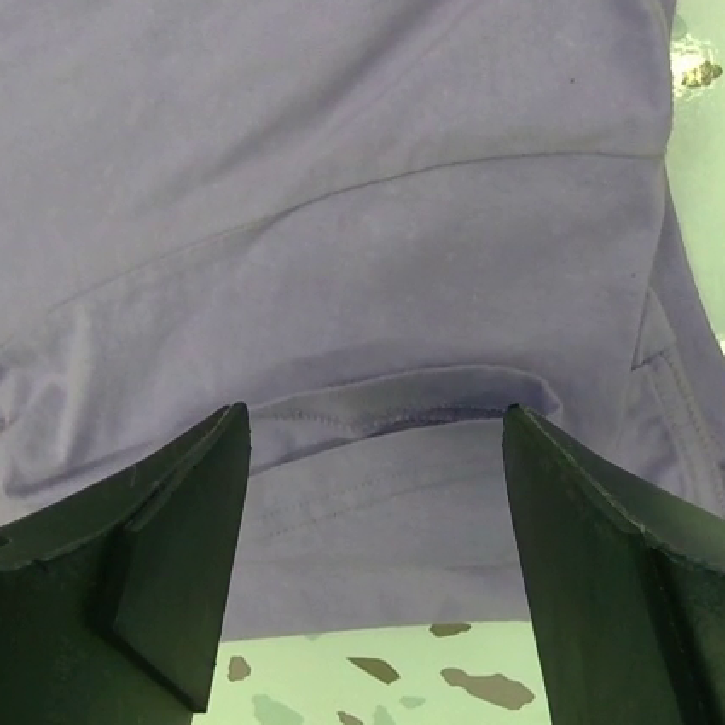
Q1. Find the left/right offset of the cloth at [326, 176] relative to the tips of the gripper. Give it in cm. Use signs: + is left.
A1. +1.5

Q2. Along the gripper's pointing direction, would the cloth lie beyond a 12 centimeters advance?
A2. no

